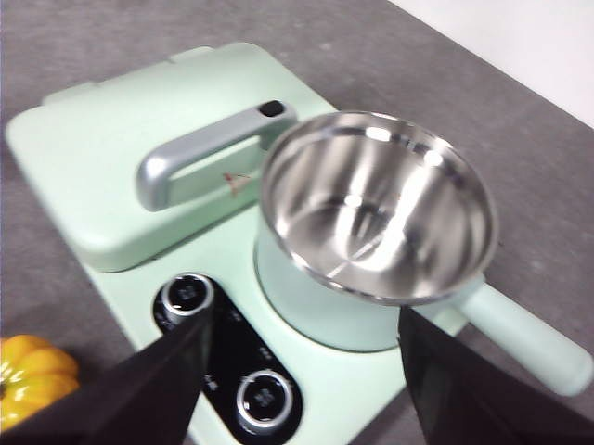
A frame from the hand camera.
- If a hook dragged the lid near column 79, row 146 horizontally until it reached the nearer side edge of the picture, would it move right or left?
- left
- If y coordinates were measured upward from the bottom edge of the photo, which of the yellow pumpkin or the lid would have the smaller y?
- the yellow pumpkin
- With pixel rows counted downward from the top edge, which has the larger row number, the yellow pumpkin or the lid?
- the yellow pumpkin
